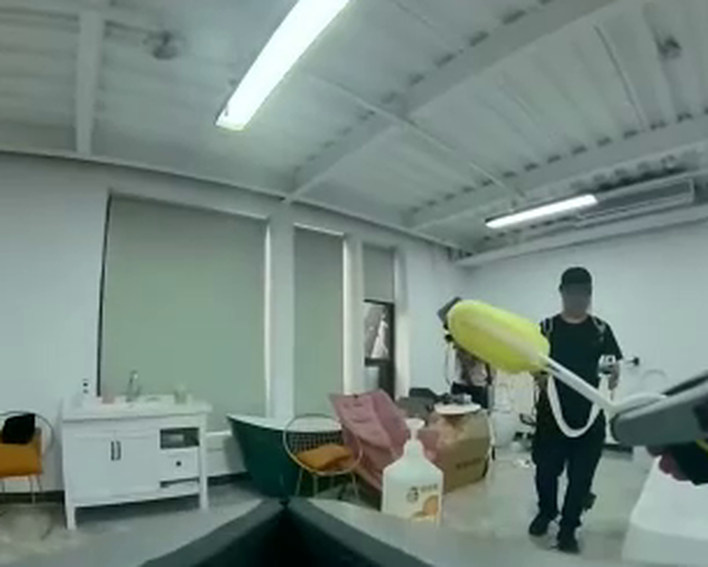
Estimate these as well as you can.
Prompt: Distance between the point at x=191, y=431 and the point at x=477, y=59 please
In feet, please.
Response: Around 9.8 feet, point to point.

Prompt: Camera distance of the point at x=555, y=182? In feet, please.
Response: Depth: 10.3 feet.

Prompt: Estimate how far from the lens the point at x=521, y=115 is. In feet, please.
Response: It's roughly 8.4 feet from the lens.

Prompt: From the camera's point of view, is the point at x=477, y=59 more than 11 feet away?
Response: no

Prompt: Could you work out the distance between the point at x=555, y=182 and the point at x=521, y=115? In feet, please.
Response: The distance is about 3.0 feet.

